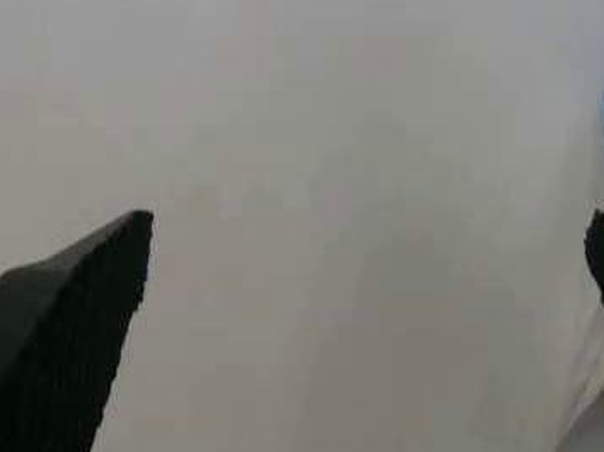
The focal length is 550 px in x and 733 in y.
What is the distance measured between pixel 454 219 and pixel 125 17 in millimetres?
316

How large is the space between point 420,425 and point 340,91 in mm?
244

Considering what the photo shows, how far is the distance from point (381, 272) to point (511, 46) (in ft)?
0.58

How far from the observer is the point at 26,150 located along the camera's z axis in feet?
1.74

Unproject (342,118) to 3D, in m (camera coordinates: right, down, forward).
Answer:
(0.035, -0.069, 0.475)

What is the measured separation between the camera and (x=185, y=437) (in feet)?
1.85

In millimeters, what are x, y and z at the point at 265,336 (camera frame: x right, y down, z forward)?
(-34, 79, 526)

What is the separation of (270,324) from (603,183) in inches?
11.96

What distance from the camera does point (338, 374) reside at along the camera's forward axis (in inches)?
20.49

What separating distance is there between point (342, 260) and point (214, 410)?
0.18 m

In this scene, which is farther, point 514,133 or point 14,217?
point 14,217

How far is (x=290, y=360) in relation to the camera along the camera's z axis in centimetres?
52.6

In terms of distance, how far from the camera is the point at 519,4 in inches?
17.09

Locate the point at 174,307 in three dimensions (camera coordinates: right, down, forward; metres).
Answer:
(-0.121, 0.059, 0.536)

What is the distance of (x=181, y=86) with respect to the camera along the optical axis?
1.618 feet

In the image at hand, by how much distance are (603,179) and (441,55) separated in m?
0.15

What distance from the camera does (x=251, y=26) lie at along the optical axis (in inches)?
18.61

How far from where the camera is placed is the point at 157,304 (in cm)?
53.9

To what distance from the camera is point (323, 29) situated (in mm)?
464
